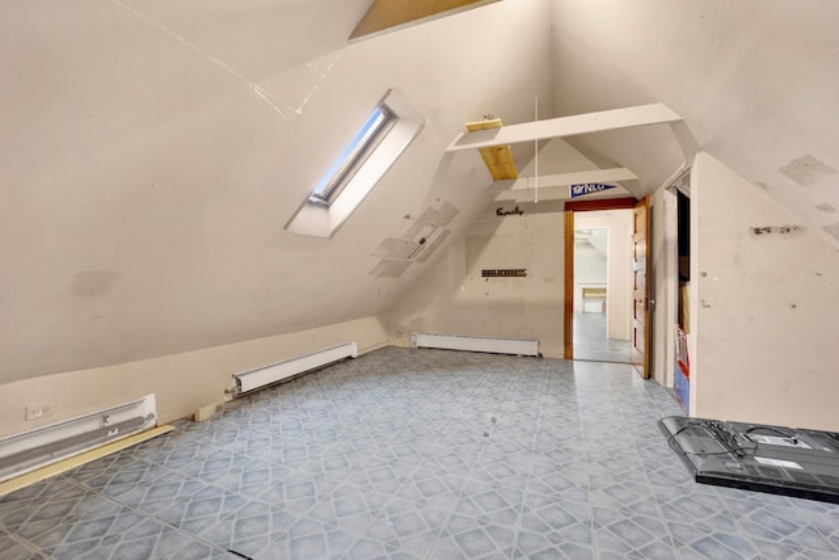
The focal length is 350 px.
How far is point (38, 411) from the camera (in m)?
2.193
